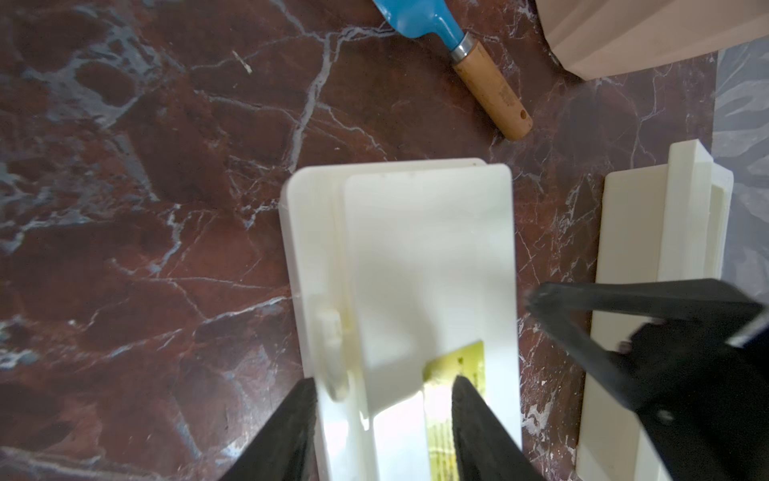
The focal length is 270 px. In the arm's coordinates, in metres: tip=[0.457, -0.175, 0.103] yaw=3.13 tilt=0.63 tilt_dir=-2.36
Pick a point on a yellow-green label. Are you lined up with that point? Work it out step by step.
Yellow-green label: pixel (463, 363)
Spot straight below the gripper: (383, 391)
Gap right in the picture ≈ 0.035 m
Gap up in the picture ≈ 0.003 m
Picture right, in the arm's axes = (cos(yaw), sin(yaw)) = (cos(3.13), sin(3.13)) = (-1.000, 0.012)
Picture up, in the arm's axes = (-sin(yaw), cos(yaw)) = (-0.012, -1.000)
Move = gap right × picture right + gap up × picture up = 0.035 × (-1.000, 0.012) + 0.003 × (-0.012, -1.000) = (-0.035, -0.003) m
Goal = tip + move = (0.457, -0.175) + (-0.035, -0.003) = (0.422, -0.178) m
Length of the move = √((-0.035)² + (-0.003)²) = 0.035 m
Lined up (within 0.02 m)? 0.035 ≥ 0.02, so no
